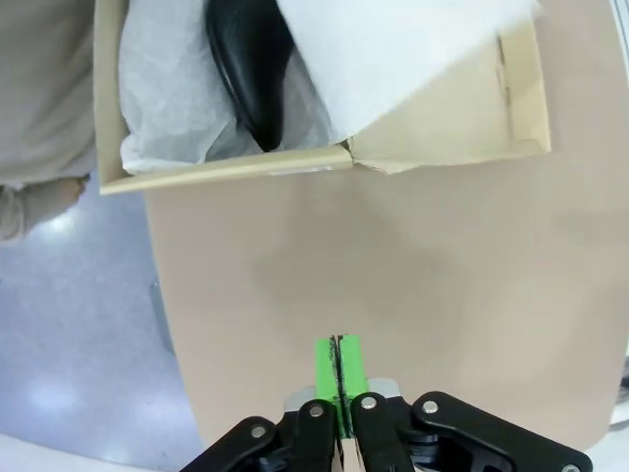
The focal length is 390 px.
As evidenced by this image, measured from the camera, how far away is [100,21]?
278 millimetres

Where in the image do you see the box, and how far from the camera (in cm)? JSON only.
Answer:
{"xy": [226, 168], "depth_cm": 27.8}

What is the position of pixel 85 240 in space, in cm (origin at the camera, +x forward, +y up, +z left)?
(143.2, -1.6, 95.9)

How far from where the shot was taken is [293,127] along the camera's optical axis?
0.33 meters

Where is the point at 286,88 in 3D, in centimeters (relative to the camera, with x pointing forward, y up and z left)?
(32.5, 13.0, 2.5)

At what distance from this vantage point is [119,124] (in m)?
0.32

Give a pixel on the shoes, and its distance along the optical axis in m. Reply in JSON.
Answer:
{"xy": [251, 50], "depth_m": 0.295}

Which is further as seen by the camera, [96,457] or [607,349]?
[96,457]

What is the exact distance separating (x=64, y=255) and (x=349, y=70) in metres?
1.64

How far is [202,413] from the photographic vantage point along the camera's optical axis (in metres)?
0.46

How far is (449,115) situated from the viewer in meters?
0.37

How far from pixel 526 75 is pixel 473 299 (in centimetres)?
24.9

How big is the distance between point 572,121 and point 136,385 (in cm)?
180.5

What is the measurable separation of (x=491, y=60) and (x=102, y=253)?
5.036ft

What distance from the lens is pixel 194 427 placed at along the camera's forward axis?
5.108 ft

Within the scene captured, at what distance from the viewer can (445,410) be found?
9.6 centimetres

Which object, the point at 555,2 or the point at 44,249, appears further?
the point at 44,249

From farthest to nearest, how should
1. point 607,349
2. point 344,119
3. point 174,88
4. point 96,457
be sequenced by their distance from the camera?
point 96,457 → point 607,349 → point 174,88 → point 344,119

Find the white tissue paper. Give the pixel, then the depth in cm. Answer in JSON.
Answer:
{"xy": [172, 82], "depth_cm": 30.0}

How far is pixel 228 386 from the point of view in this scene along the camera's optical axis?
44.5 centimetres
